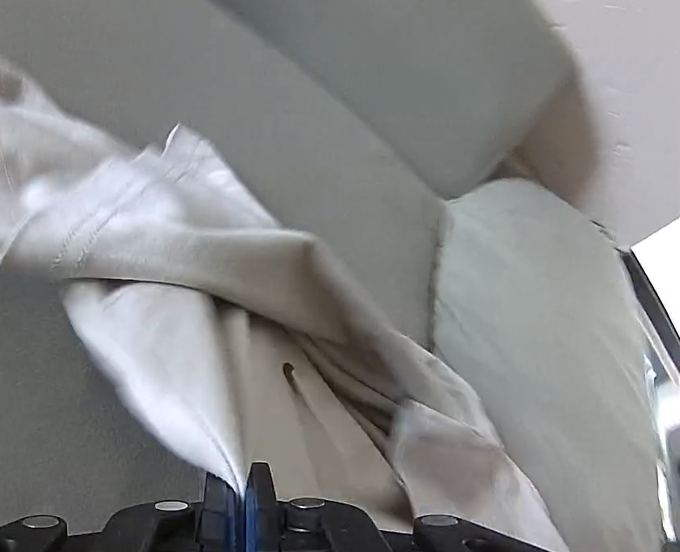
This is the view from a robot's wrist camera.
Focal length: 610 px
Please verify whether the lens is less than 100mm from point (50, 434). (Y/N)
N.
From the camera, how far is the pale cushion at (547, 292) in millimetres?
Estimated at 573mm.
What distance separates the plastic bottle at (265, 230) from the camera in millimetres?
I don't see a plastic bottle.
